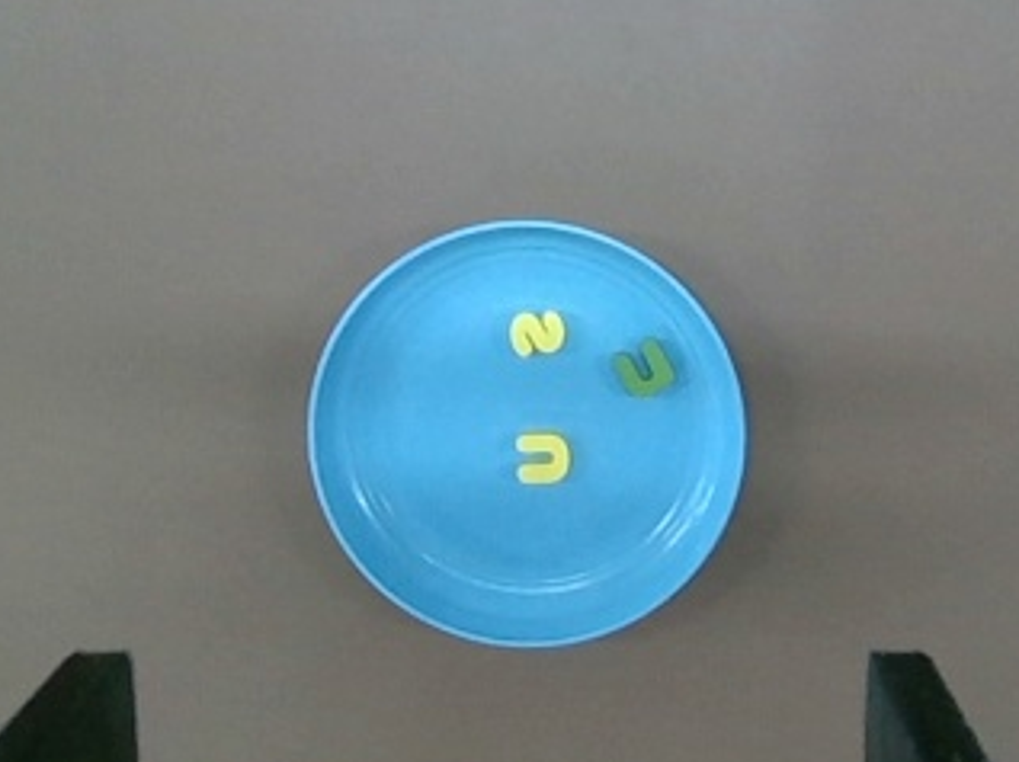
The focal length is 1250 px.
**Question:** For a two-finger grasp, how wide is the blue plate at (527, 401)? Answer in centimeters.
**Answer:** 19.8 cm

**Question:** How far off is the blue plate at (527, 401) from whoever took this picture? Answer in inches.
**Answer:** 22.8 in

